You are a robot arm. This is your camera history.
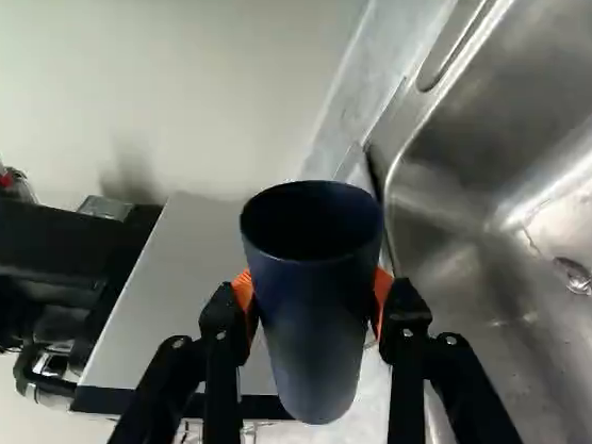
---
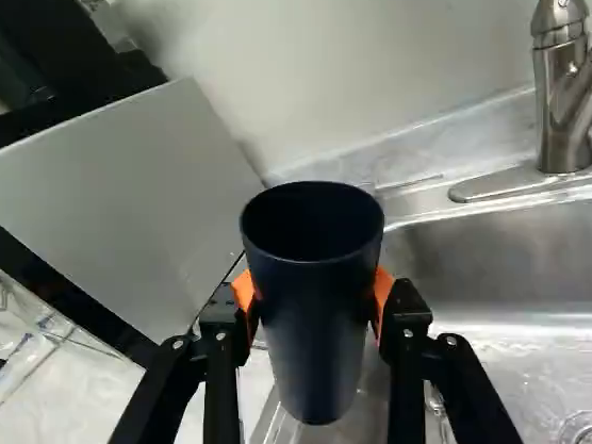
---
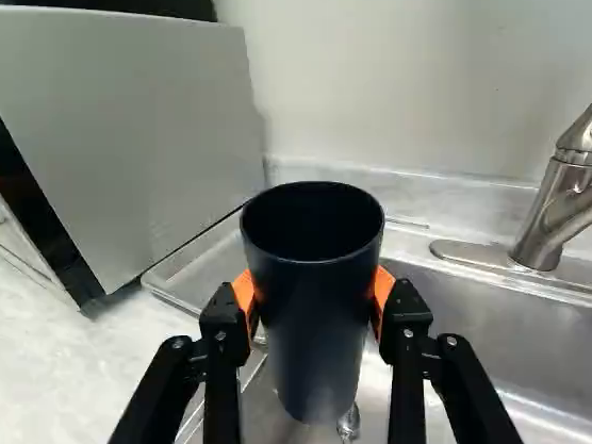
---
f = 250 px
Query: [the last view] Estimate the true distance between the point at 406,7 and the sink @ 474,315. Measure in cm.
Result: ~46.8 cm.
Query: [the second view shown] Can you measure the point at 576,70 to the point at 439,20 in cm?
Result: ~19.0 cm.
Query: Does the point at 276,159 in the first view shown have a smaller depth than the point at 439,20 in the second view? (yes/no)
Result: No.
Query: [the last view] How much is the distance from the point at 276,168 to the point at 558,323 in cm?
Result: ~54.1 cm.
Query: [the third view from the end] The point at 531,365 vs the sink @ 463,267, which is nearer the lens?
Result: The point at 531,365.
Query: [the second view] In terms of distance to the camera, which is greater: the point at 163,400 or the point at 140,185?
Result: The point at 140,185.
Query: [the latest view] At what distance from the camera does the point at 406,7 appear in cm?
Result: ~36.3 cm.
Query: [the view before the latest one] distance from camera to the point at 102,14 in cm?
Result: ~40.4 cm.
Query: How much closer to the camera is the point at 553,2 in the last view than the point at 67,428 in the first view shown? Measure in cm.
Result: 47.5 cm.
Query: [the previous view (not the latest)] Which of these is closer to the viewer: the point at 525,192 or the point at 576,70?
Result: The point at 576,70.
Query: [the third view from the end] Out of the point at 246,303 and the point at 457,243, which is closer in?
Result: The point at 246,303.
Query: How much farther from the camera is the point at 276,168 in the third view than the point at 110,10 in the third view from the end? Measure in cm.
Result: 20.9 cm.
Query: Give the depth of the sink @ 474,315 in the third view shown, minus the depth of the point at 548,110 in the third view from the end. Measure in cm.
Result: 8.7 cm.
